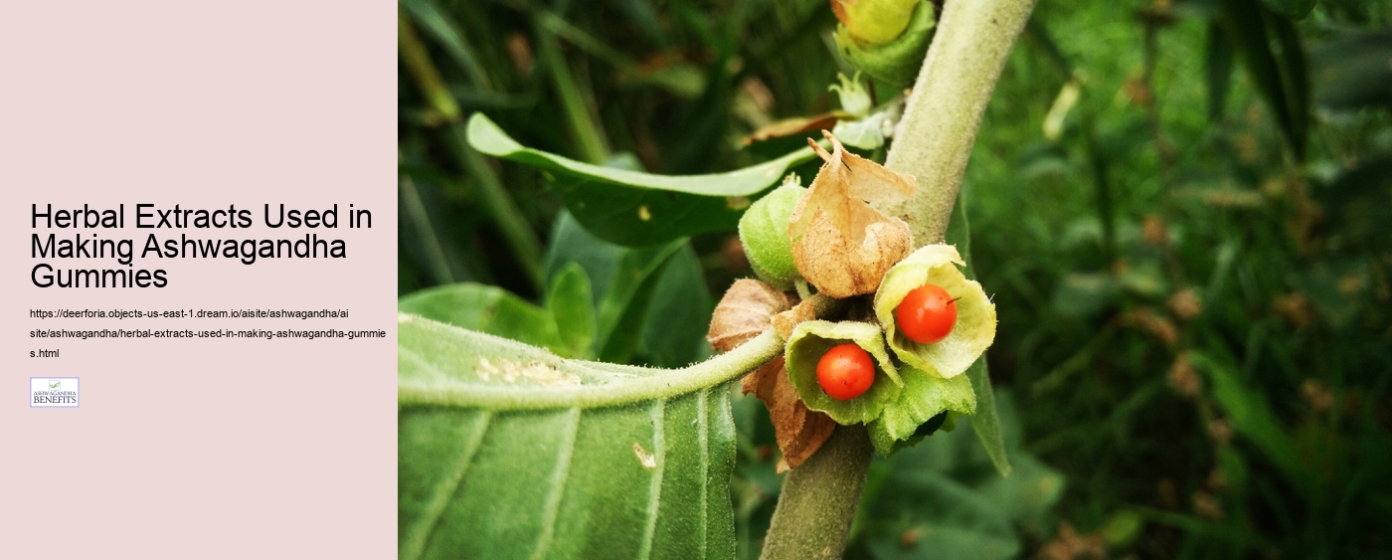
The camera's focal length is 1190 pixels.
would the dried brown husk seen at (849, 223) be more than 1 inch across
Answer yes or no.

No

what is distance of the green calyx husk seen at (966, 305) to the camera
(Unit: inches)

5

How far away from the viewer does the green unripe fruit seen at (772, 236) sit? (Unit: inches)

5

